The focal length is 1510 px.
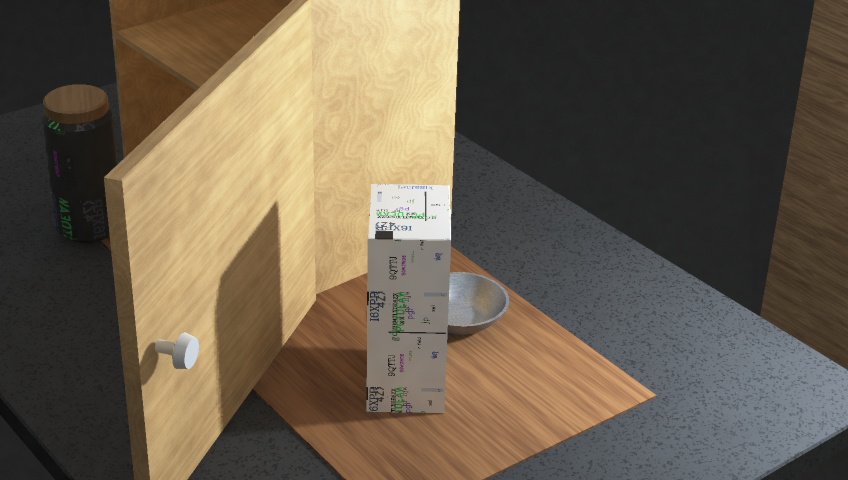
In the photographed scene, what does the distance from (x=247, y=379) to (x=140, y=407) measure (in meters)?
0.20

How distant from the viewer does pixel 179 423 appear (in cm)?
119.9

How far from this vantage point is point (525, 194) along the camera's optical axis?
1.65m

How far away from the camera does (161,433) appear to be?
1.17 m

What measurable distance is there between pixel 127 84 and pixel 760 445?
78.1cm

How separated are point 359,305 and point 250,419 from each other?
0.20 metres

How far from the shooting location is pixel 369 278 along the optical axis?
124.4cm

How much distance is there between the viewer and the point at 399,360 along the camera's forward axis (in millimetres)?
1289

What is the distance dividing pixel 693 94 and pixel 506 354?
2553 millimetres

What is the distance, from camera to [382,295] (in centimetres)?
125.3

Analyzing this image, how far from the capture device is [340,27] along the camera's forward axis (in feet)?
4.41

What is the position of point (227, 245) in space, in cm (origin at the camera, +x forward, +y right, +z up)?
(122.4, -15.9, -0.4)

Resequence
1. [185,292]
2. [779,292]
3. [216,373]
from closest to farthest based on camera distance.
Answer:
[185,292] < [216,373] < [779,292]

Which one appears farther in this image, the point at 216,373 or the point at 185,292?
the point at 216,373

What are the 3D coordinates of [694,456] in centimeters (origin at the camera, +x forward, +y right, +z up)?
(128.2, 23.0, -18.4)

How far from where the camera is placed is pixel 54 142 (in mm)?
1480

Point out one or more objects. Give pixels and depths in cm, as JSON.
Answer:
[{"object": "jar", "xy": [79, 159], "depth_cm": 148.5}]

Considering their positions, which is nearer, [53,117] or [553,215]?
[53,117]
